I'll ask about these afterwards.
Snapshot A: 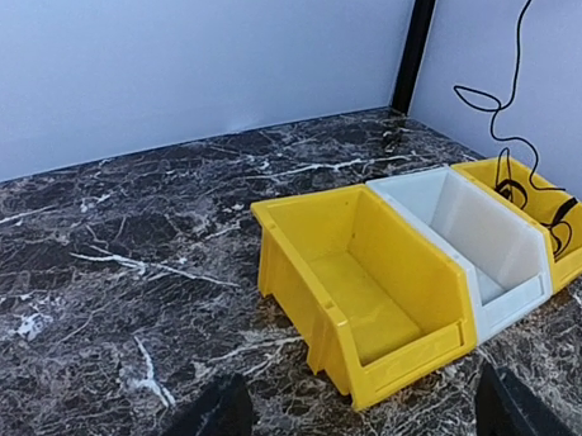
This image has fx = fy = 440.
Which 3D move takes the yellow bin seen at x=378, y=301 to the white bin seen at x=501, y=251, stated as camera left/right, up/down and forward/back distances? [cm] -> 12.9 cm to the right, then 3.6 cm up, then 4.1 cm forward
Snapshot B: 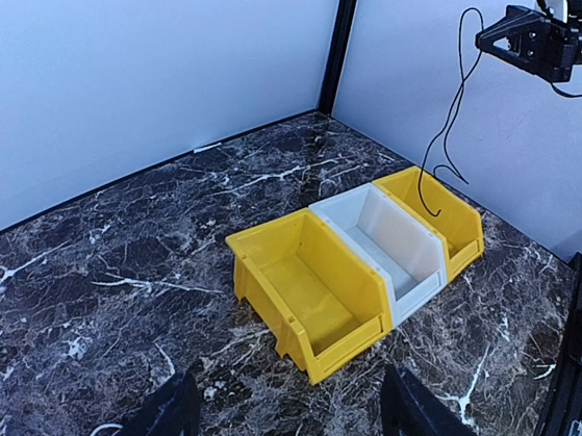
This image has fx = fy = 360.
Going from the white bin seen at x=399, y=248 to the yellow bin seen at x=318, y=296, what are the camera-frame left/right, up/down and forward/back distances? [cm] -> 12.2 cm to the left, then 5.4 cm down, then 5.2 cm back
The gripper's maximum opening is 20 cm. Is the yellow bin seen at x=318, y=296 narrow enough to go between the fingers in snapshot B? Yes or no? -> Yes
